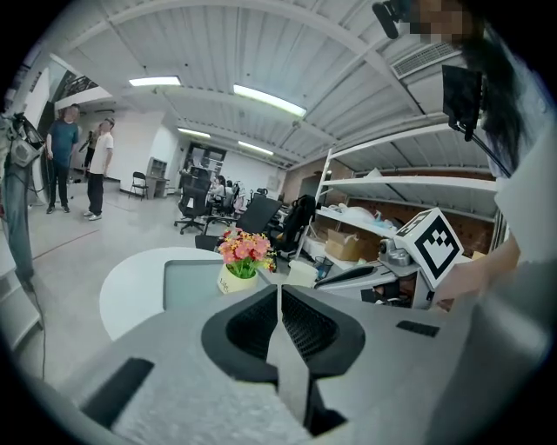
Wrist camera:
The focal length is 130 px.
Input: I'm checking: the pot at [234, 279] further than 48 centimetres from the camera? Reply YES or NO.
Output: NO
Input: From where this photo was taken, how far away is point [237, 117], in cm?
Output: 290.5 centimetres
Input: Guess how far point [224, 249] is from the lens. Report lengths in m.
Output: 0.298 metres
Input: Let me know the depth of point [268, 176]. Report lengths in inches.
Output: 192.7 inches
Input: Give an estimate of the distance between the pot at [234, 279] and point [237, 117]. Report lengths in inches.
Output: 159.2 inches
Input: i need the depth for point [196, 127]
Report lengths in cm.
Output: 344.2 centimetres
